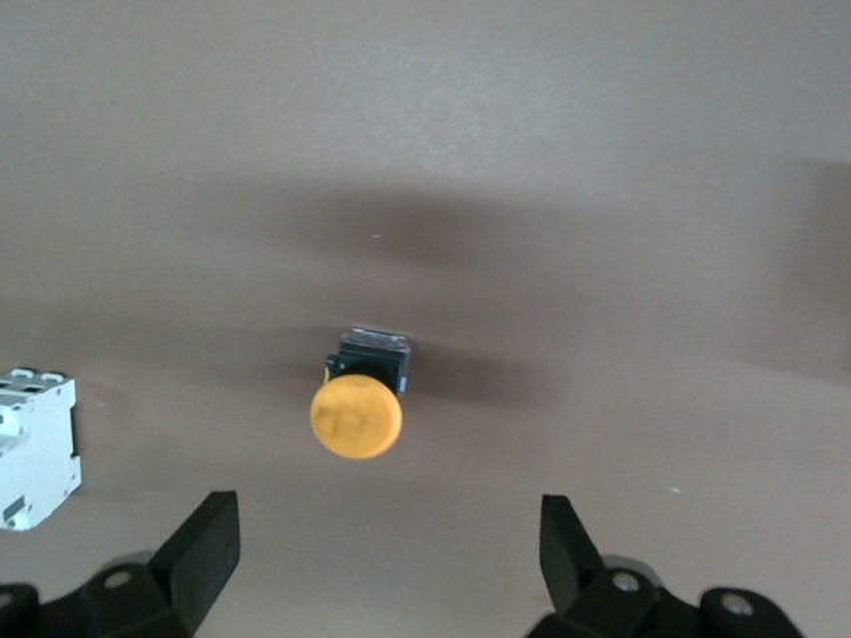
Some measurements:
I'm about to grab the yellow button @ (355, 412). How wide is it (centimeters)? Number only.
3.8
